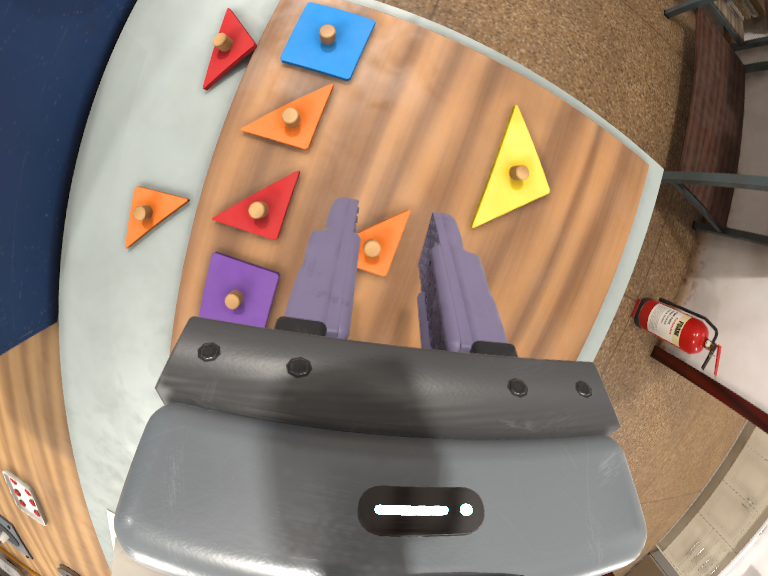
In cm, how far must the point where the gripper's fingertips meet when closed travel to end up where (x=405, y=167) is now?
13.0

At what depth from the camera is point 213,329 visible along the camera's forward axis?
0.064 m

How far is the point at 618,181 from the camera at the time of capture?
28.2 centimetres

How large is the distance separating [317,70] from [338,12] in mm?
55

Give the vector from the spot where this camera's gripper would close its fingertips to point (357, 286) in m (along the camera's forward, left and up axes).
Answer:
(0.129, 0.024, -0.023)

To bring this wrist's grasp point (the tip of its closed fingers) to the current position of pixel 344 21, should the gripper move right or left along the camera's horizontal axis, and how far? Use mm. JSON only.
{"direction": "left", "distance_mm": 34}

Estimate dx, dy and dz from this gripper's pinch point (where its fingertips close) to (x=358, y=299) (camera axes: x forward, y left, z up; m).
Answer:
(0.132, 0.023, -0.033)

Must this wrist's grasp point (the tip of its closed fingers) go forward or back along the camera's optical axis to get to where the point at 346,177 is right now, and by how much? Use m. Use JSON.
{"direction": "forward", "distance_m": 0.106}

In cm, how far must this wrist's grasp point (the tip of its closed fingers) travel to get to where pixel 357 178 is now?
12.5

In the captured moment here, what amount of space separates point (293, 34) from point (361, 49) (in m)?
0.056

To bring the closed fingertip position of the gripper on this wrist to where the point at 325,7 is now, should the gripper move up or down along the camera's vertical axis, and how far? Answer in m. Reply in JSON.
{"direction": "up", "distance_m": 0.198}

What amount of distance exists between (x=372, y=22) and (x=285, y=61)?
75 millimetres

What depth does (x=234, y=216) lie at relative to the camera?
0.817ft

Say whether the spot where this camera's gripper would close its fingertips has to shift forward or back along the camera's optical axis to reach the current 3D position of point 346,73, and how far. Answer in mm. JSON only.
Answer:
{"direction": "forward", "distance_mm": 79}

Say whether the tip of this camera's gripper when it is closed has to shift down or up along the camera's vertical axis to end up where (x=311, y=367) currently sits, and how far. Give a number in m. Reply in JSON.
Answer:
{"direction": "down", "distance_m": 0.039}

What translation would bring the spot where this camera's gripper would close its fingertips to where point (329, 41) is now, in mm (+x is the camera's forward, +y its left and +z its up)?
(65, 44, 162)

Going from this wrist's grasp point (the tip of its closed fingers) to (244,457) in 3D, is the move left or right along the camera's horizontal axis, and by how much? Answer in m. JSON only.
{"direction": "left", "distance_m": 0.024}

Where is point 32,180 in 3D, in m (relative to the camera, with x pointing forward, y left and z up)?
(0.189, 0.316, 0.097)

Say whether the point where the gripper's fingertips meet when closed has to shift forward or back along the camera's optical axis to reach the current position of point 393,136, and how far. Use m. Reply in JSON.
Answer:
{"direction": "forward", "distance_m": 0.101}

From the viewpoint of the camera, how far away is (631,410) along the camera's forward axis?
150.3cm
